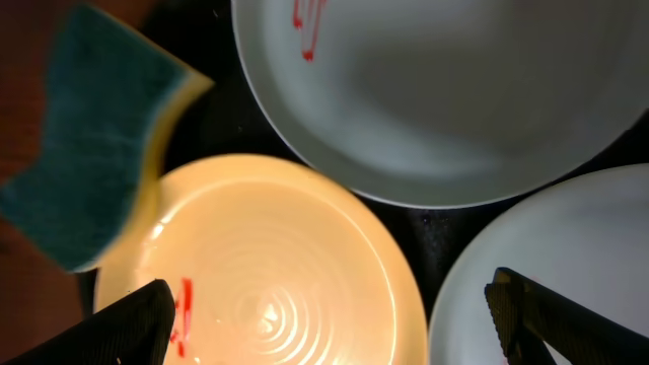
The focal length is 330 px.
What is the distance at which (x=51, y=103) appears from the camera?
15.4cm

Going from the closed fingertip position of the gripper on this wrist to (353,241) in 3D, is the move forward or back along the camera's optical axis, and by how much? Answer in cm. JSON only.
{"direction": "forward", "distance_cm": 7.6}

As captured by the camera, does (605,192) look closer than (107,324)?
No

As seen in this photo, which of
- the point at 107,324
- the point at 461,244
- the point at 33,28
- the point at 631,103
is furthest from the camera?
the point at 33,28

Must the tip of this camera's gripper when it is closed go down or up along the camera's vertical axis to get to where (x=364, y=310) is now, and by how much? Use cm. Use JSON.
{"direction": "down", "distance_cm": 3.4}

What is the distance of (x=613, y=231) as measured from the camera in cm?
14.4

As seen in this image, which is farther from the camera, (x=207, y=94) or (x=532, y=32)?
(x=207, y=94)

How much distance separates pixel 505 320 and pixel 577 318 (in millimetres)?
20

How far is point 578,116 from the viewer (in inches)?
5.42

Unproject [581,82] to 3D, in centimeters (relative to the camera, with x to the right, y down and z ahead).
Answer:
(10.9, -4.1, 13.6)

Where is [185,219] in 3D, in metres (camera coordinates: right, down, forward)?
(-0.078, 0.022, 0.187)

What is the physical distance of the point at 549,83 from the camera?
14.1cm

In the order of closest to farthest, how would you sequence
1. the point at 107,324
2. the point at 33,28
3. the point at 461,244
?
the point at 107,324
the point at 461,244
the point at 33,28

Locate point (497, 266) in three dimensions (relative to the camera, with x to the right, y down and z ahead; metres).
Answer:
(0.081, 0.039, 0.150)

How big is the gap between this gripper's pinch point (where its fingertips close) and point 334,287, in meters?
0.086

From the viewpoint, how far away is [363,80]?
0.161 m

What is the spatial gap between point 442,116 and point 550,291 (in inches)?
3.96

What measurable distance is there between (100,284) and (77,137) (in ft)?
0.278

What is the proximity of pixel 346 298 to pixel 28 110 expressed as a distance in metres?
0.244

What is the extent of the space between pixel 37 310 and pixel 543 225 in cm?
31.9

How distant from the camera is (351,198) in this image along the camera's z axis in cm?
15.6

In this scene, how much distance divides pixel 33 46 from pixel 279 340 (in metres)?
0.249

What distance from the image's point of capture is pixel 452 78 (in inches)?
6.01

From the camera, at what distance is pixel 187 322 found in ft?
0.645

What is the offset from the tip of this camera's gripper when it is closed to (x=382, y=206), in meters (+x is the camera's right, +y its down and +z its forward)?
(0.032, -0.022, 0.074)

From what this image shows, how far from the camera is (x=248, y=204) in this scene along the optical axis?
7.14 inches
